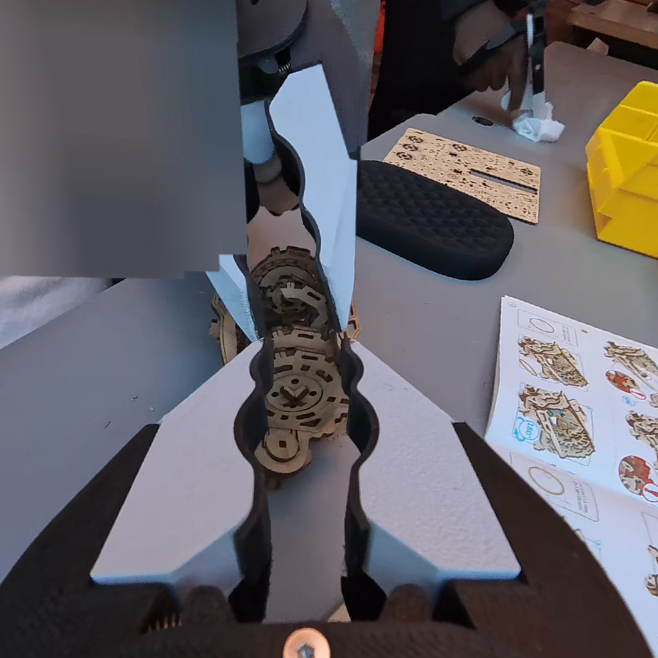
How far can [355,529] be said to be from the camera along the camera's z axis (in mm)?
70

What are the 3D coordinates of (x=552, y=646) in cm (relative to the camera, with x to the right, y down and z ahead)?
(3.1, 4.4, 5.0)

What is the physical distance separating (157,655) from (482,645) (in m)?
0.04

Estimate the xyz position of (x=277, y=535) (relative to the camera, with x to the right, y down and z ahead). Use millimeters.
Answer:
(-24, 96, 170)

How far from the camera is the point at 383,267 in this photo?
341 mm

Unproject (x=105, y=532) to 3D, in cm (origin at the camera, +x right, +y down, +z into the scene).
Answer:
(-3.9, 3.6, 6.4)

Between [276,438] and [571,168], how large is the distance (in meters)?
0.61

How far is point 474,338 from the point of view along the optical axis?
296 mm

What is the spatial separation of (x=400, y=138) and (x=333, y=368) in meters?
0.48

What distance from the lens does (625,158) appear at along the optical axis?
0.55 m

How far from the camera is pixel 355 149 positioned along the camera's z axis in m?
0.16

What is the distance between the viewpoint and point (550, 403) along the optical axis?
247mm

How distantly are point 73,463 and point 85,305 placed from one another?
11.4cm

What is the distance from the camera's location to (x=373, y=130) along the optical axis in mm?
1228

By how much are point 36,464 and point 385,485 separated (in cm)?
18.1

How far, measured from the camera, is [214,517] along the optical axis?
67mm

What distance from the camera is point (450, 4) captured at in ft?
2.07

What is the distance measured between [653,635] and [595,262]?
33.3cm
